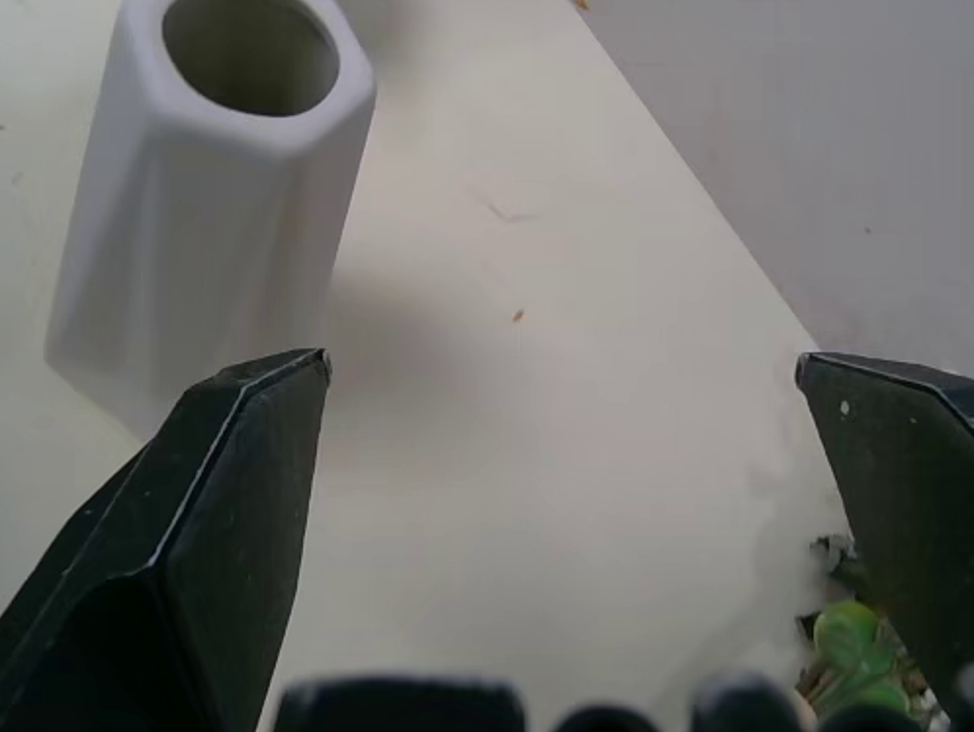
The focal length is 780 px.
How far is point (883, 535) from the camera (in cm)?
8.5
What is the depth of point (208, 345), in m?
0.187
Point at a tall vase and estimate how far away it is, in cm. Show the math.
Location: (175, 298)
Endpoints: (83, 172), (340, 232)
Size in the image = √((340 − 83)² + (232 − 172)²) = 264 px
Actual size ≈ 5.3 cm
Distance = focal length × actual size ÷ size in the image = 780 × 5.3 ÷ 264 = 15.7 cm
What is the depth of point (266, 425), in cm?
7.9
